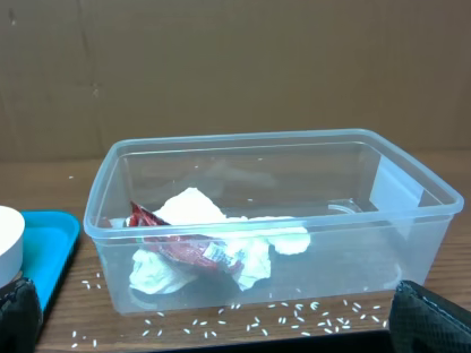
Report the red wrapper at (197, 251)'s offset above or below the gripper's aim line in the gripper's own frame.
4.5 in down
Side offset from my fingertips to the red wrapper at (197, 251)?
0.5 in to the left
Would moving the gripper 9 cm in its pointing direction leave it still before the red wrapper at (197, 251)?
yes
